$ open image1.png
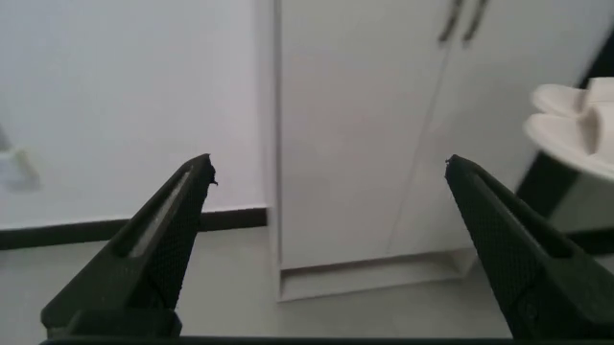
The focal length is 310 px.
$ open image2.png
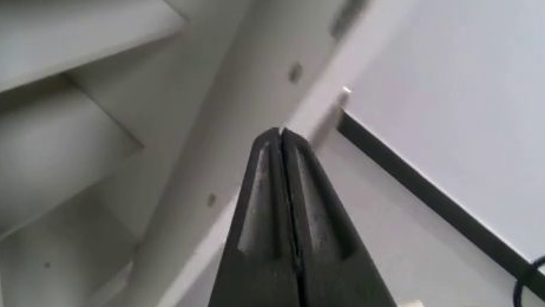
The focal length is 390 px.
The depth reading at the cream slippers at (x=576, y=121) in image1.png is 27.1 centimetres.
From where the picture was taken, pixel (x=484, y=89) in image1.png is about 49.0 centimetres away.
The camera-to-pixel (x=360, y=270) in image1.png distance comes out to 79.5 centimetres.
